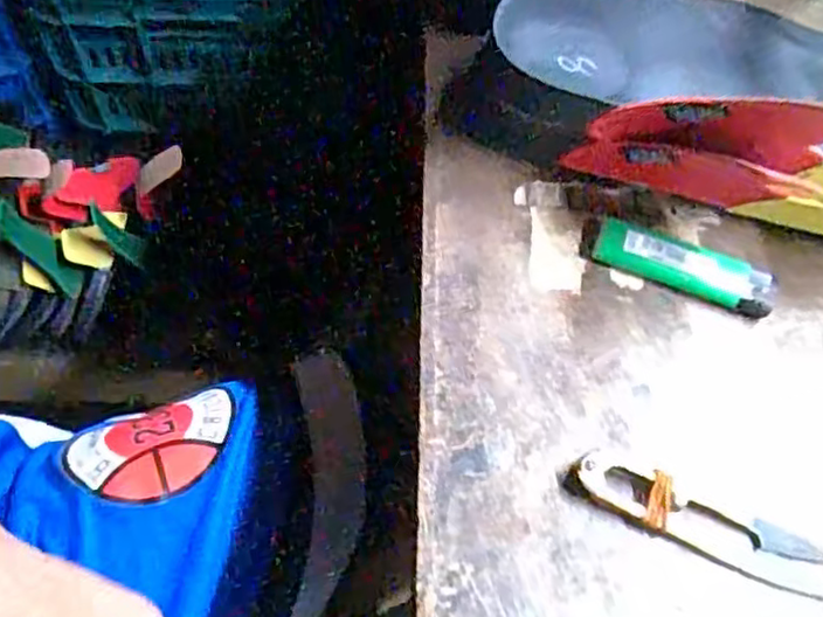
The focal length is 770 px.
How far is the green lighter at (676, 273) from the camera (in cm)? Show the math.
Opposite edges: (582, 230), (770, 298)
Physical size ≈ 9.3 cm
Size in the image = sqrt((770 - 582)^2 + (298 - 230)^2) = 200 px
Distance = focal length * physical size / size in the image = 770 * 9.3 / 200 = 35.8 cm
